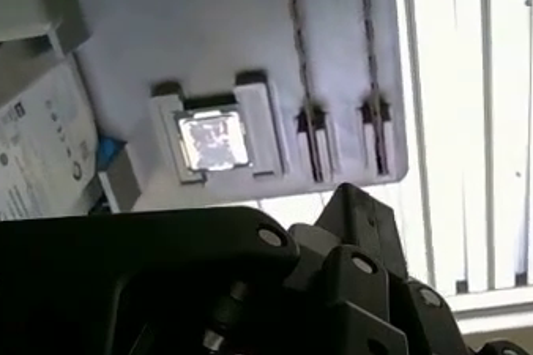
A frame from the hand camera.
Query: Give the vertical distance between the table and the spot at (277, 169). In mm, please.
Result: 16 millimetres.
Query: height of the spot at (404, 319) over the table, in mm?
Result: 247 millimetres.
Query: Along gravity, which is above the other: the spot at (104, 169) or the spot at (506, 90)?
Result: The spot at (104, 169).
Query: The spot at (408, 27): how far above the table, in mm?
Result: 0 millimetres.
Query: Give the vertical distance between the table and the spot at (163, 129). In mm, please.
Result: 16 millimetres.
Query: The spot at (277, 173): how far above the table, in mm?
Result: 15 millimetres.
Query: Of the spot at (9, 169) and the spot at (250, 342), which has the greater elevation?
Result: The spot at (250, 342).
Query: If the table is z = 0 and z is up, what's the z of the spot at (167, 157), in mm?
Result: 16 millimetres.
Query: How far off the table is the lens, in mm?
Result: 339 millimetres.
